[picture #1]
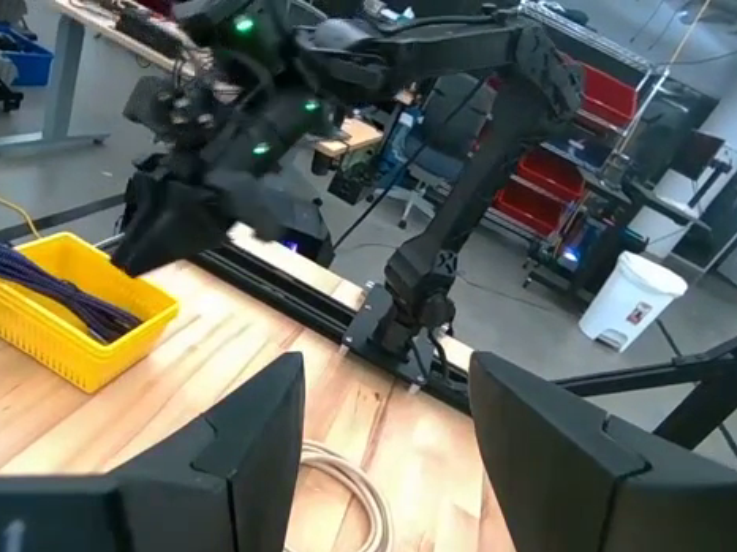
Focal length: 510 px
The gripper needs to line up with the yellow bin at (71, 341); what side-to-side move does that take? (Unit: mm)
Measured sideways from the fingers, the position of the yellow bin at (71, 341) is 245 millimetres left.
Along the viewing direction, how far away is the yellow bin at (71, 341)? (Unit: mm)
The yellow bin at (71, 341) has a depth from the camera of 437 millimetres.
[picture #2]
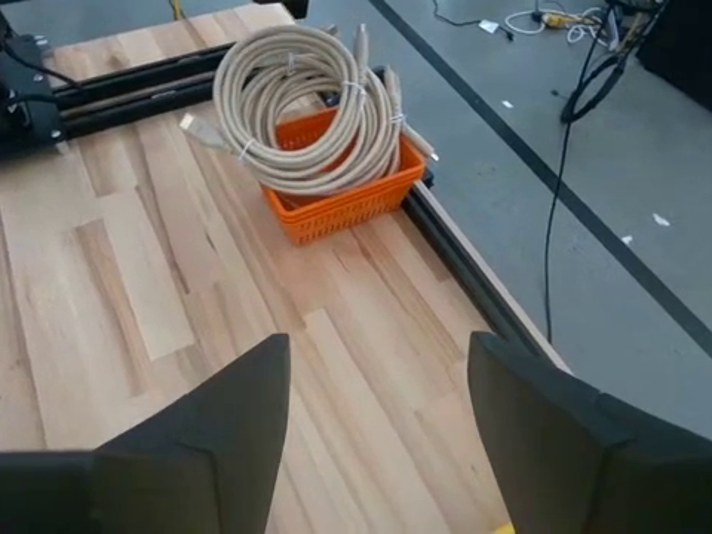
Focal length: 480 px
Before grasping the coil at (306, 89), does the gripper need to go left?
yes
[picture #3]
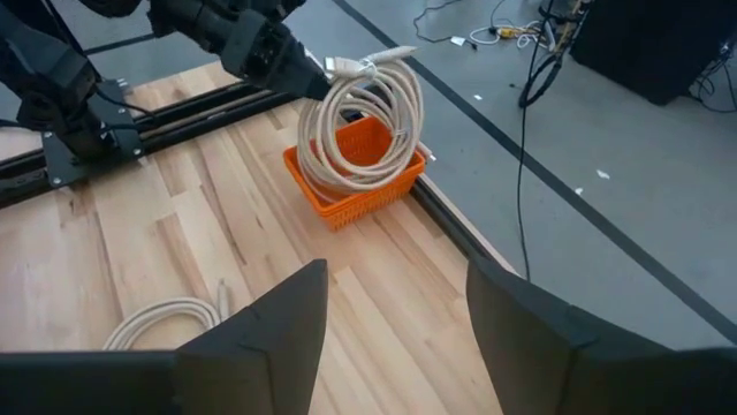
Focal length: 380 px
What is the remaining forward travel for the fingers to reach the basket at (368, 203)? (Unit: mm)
Ignoring sideways offset, the basket at (368, 203) is ahead of the fingertips along the tool axis by 361 millimetres.
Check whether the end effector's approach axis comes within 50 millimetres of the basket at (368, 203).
no
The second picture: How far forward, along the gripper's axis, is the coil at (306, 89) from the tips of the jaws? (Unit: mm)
In the gripper's forward direction, the gap from the tips to the coil at (306, 89) measures 409 millimetres.
